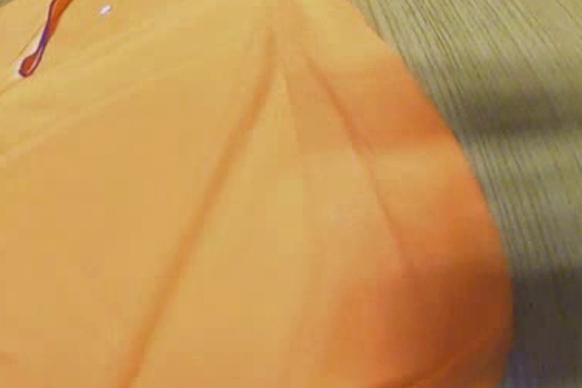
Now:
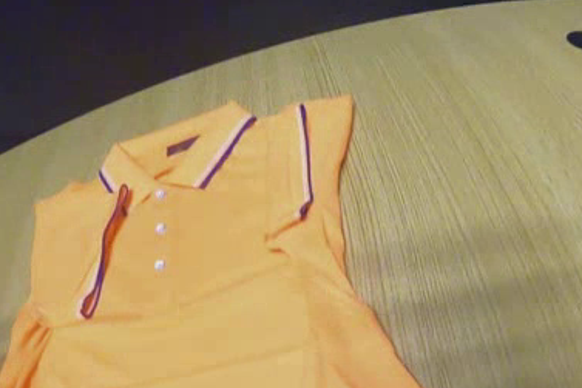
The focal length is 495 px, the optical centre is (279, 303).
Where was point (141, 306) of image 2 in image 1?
[82, 48]
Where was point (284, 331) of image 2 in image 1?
[238, 24]
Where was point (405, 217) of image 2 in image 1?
out of view
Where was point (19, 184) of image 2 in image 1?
out of view
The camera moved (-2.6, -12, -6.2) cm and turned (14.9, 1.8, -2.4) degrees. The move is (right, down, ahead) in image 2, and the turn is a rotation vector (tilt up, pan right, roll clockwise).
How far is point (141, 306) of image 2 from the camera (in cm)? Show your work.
Match in image 1: (82, 48)
Lens distortion: too large to triangulate
Depth ≈ 36.0 cm
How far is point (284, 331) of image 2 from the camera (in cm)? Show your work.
Match in image 1: (238, 24)
Lens distortion: too large to triangulate
Depth ≈ 30.7 cm
